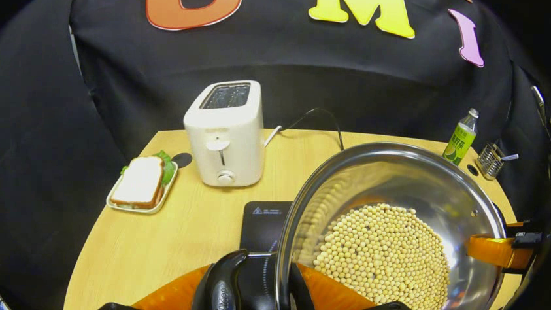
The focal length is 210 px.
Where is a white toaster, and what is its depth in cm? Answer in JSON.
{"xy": [222, 120], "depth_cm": 28.1}
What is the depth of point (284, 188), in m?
0.384
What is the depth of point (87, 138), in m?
0.463
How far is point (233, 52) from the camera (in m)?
0.441
